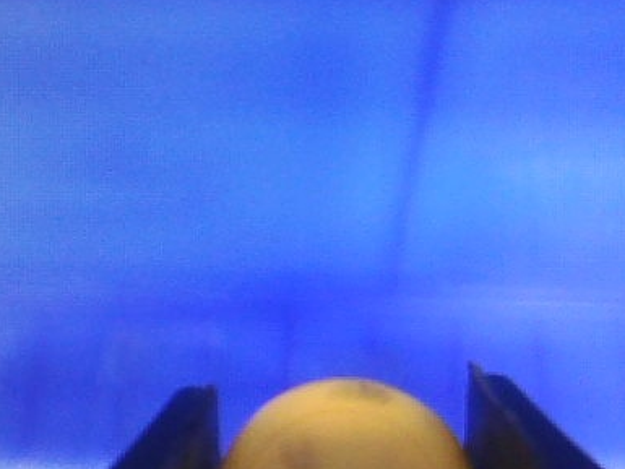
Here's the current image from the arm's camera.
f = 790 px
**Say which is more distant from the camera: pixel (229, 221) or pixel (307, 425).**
Pixel (229, 221).

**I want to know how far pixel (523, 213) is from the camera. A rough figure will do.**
16 centimeters.

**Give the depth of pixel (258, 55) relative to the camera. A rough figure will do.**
12 centimeters.

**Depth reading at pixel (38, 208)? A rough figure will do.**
16 centimeters.

